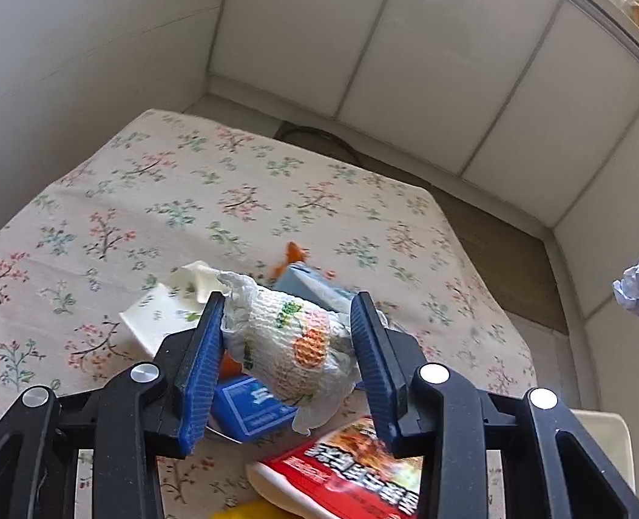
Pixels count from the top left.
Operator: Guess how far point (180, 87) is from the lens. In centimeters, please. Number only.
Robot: 83.4
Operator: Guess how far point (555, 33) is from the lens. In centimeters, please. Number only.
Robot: 67.3
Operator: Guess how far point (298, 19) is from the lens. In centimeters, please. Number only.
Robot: 80.1
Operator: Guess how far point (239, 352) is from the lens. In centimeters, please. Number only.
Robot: 10.7
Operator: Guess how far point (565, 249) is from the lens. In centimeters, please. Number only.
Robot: 98.8
